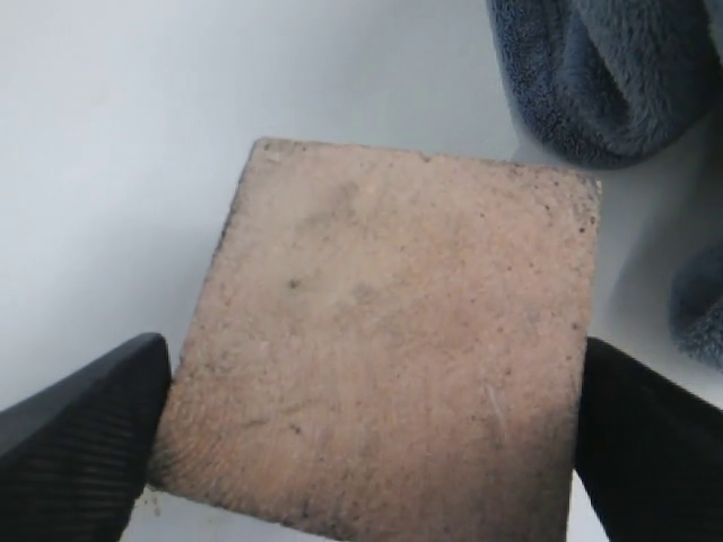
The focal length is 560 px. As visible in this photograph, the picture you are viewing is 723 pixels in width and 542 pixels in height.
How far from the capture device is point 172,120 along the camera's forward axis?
0.215 m

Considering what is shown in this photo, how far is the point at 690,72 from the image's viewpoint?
0.453 feet

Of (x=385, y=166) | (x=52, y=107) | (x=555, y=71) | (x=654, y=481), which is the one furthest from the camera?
(x=52, y=107)

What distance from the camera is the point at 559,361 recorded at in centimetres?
9.7

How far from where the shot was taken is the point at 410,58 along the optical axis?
0.204 meters

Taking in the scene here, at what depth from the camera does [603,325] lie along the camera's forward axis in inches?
6.81

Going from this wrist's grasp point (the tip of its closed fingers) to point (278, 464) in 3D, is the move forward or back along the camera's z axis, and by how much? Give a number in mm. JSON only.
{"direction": "back", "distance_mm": 21}

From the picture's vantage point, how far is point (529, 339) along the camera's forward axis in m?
0.099

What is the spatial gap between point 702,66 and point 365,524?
12.9 centimetres

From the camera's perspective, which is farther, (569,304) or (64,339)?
(64,339)

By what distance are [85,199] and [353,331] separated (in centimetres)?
15.6

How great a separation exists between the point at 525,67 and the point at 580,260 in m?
0.105

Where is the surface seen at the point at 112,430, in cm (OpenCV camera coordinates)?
(-4.3, 3.1, 9.7)

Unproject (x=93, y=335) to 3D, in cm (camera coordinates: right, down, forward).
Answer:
(-9.6, 3.1, 20.3)

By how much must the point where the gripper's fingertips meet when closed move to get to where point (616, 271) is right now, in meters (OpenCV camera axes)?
(0.079, -0.027, 0.056)

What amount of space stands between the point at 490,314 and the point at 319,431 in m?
0.037

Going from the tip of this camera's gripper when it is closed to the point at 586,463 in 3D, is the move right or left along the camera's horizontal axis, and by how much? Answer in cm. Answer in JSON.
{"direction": "right", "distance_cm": 4.3}

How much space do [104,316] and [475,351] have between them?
0.505ft

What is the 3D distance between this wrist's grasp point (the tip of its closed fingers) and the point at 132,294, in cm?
12.0

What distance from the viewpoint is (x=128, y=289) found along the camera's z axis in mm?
204

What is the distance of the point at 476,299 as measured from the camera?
0.102 metres

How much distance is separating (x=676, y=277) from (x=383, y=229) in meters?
0.111

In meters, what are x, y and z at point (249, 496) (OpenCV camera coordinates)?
(-0.020, 0.043, 0.099)

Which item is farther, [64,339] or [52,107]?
[52,107]

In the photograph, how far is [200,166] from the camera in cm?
20.9

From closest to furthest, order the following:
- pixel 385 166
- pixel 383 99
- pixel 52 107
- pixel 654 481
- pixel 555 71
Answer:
pixel 654 481, pixel 385 166, pixel 555 71, pixel 383 99, pixel 52 107

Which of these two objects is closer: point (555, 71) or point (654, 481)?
point (654, 481)
